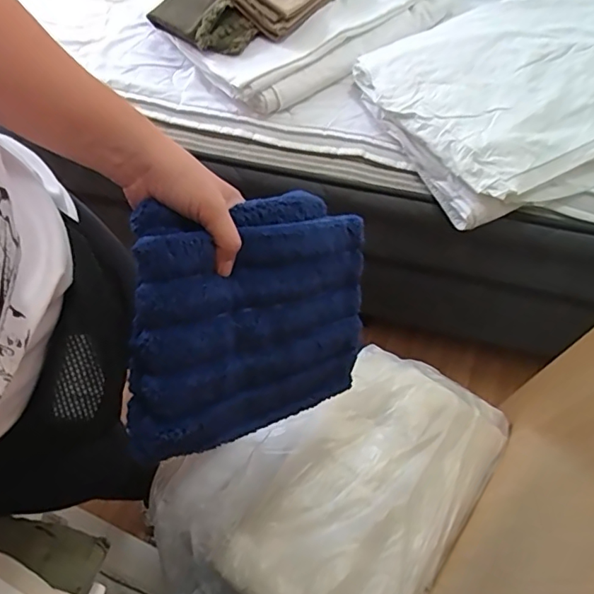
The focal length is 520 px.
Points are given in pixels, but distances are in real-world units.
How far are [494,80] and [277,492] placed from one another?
0.725 m

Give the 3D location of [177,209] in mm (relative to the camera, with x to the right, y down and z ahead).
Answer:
(-85, -61, 358)

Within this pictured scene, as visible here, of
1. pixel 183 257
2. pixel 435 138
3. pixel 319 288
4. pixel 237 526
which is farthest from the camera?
pixel 435 138

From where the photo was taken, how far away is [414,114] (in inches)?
33.01

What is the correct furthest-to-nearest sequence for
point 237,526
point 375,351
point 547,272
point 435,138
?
1. point 547,272
2. point 435,138
3. point 375,351
4. point 237,526

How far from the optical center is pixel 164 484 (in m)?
0.579

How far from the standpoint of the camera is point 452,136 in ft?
2.698

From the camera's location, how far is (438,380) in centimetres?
69.2

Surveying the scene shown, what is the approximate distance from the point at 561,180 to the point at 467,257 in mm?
189

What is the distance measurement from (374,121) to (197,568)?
729 millimetres

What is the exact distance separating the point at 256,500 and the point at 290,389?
0.212 m

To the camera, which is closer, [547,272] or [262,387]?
[262,387]

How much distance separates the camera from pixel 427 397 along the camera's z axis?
658mm

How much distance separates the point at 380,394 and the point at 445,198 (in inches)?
14.55

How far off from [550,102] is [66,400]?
842 mm

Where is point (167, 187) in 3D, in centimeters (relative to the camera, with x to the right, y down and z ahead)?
(-9.1, -7.6, 35.3)

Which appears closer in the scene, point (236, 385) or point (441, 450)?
point (236, 385)

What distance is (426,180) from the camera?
87.1 cm

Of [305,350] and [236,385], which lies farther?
[305,350]

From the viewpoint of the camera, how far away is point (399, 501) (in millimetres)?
570

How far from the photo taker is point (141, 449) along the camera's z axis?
0.354m

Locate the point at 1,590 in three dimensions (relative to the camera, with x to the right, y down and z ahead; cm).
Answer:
(-22.8, 22.7, 36.9)

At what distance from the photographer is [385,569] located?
0.534m
